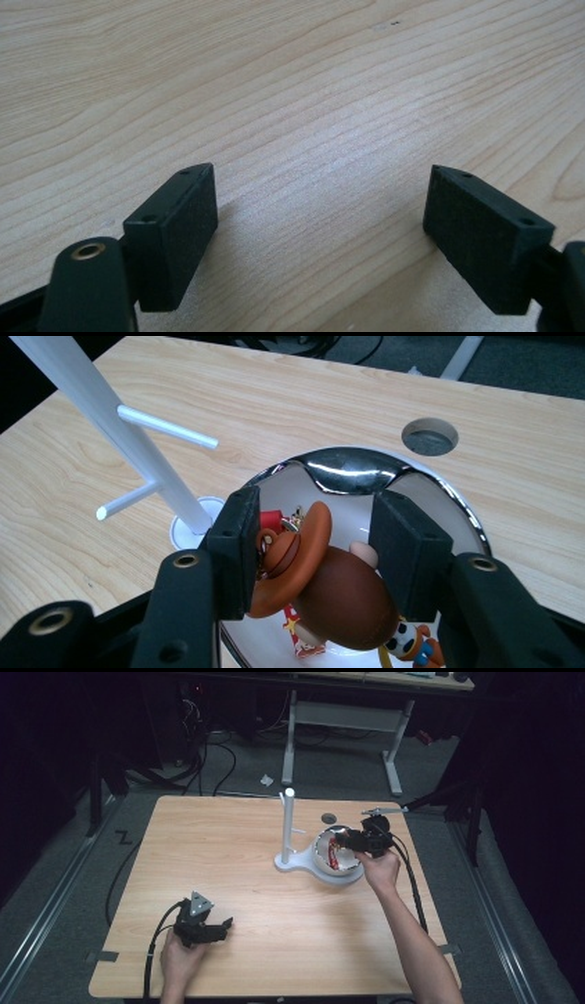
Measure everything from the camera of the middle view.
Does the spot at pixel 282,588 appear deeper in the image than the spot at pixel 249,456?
Nope.

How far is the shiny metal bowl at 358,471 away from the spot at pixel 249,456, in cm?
19.8 cm or so.

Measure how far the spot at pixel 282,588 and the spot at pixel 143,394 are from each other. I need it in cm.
Approximately 42.5 cm.

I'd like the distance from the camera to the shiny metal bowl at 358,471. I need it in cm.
About 13.2 cm from the camera.

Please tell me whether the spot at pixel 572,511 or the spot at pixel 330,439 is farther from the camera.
The spot at pixel 330,439, I'd say.

